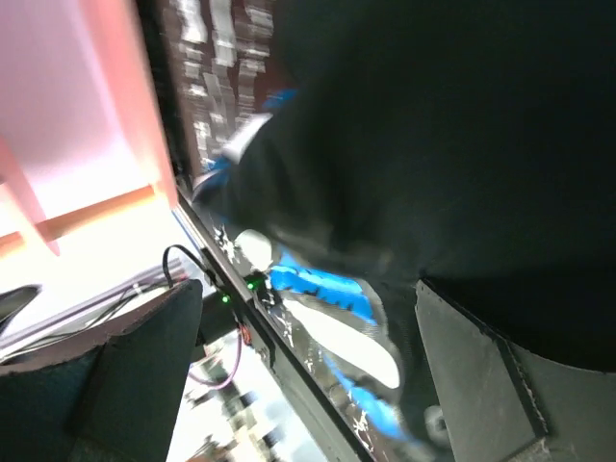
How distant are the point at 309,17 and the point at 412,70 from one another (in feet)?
0.264

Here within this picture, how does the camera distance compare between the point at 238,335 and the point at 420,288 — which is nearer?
the point at 420,288

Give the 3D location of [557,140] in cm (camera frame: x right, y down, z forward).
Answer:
(6.3, -2.4, 9.5)

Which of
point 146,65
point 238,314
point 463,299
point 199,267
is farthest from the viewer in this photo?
point 199,267

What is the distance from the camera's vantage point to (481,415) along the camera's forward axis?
0.092 m

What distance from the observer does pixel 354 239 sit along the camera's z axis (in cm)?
15.3

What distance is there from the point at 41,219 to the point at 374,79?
0.546 metres

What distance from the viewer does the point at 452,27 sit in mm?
107

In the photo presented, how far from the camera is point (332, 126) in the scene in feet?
0.494

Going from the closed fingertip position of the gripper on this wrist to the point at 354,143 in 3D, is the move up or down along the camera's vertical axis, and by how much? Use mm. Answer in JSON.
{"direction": "up", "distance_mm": 54}

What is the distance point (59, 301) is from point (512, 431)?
2.877ft

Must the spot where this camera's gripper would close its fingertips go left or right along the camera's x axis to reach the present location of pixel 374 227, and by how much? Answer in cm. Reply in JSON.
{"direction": "right", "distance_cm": 2.6}

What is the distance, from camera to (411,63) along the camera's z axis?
0.394ft

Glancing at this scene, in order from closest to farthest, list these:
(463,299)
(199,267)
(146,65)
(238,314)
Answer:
(463,299), (146,65), (238,314), (199,267)

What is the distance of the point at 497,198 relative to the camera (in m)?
0.109

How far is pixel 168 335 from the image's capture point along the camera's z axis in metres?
0.113

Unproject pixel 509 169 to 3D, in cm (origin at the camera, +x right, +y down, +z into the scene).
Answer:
(5.5, -1.8, 10.5)

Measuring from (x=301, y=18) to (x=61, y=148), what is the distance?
1.768 ft

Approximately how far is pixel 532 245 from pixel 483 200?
18mm

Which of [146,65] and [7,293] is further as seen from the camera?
[146,65]

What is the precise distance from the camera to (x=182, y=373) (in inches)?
4.90

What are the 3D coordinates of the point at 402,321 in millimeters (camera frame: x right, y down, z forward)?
(37, 36, 154)

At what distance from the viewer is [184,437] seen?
2.681 meters

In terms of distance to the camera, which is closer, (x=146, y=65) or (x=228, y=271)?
(x=146, y=65)

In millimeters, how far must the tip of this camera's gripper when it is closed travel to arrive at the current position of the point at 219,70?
205

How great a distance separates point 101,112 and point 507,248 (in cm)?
62.4

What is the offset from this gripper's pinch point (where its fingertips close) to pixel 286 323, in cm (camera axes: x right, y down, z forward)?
(-2.6, 7.6, 25.7)
